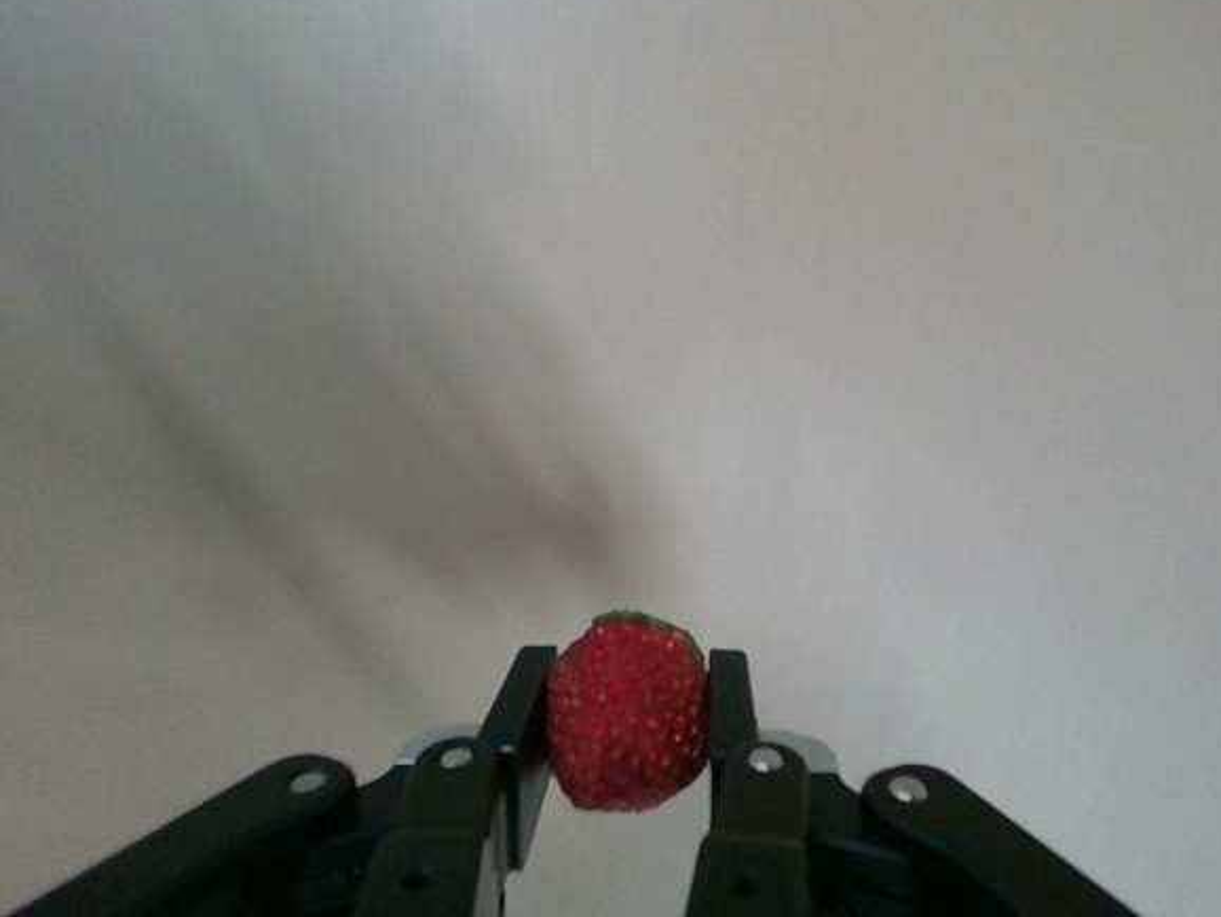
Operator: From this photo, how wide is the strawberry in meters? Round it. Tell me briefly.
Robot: Side to side, the width of the strawberry is about 0.03 meters.
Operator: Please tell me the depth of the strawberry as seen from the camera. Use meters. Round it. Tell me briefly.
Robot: The strawberry sits 0.13 meters from the camera.
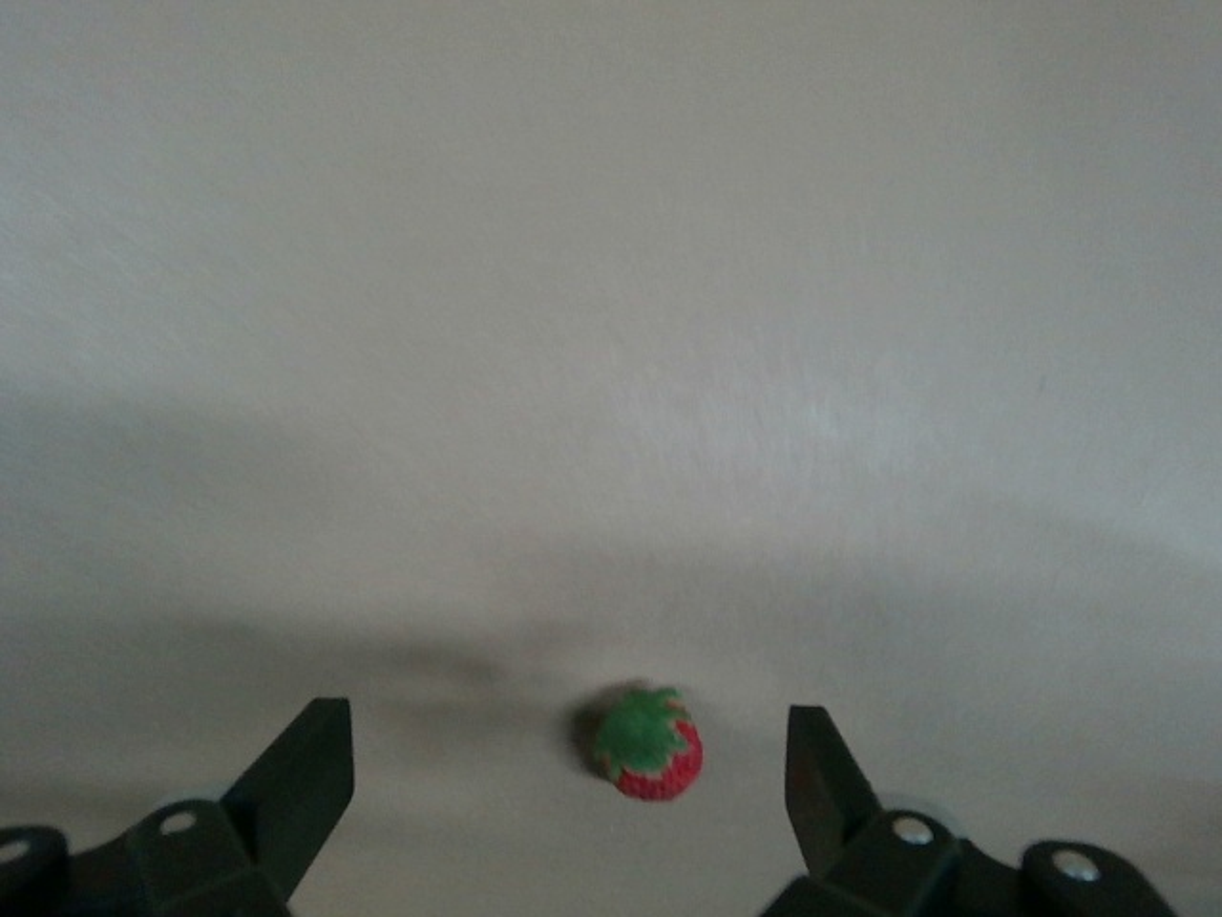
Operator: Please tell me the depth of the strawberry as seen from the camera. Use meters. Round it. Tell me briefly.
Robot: The strawberry sits 0.21 meters from the camera.
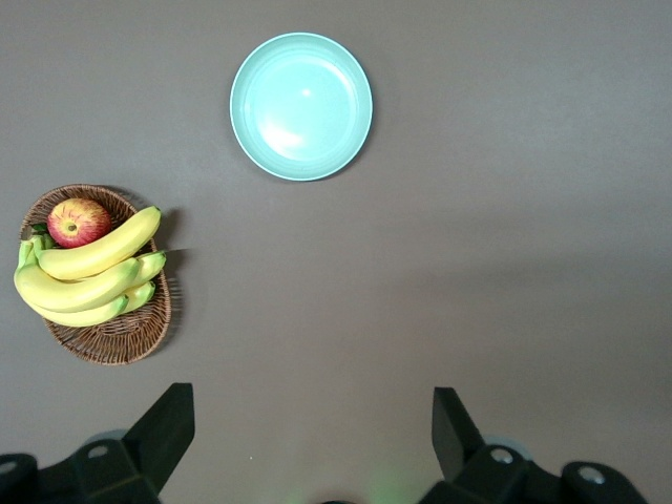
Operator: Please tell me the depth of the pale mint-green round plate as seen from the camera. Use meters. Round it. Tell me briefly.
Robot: The pale mint-green round plate sits 0.58 meters from the camera.
